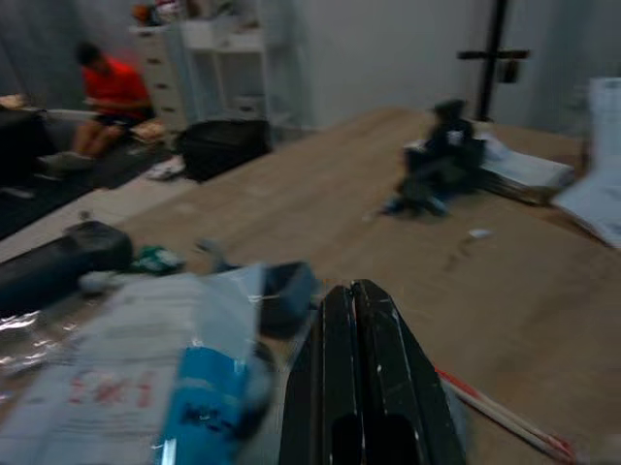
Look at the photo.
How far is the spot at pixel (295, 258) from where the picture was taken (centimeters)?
38.5 centimeters
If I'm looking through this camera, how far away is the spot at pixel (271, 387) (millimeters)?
226 millimeters
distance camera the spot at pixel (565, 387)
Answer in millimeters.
248 millimeters
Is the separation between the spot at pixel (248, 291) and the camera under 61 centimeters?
yes
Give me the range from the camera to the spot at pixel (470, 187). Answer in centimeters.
45.0 centimeters
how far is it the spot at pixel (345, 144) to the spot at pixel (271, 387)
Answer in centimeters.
45.1 centimeters
